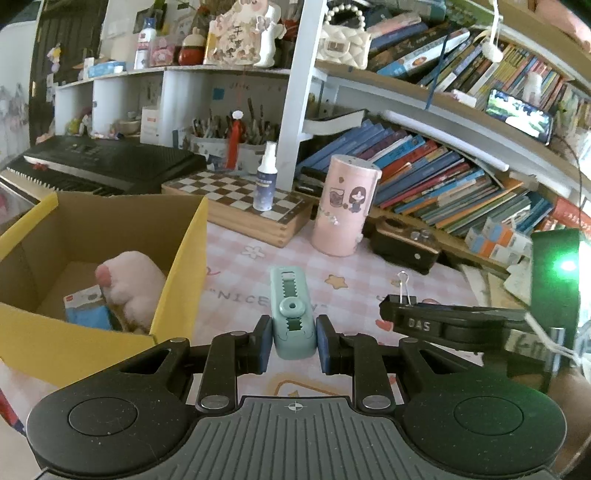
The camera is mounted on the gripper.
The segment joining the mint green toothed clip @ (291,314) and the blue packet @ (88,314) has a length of 21.7cm.
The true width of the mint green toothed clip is 2.0cm.
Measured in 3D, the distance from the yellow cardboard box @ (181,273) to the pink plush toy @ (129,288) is 7.4cm.
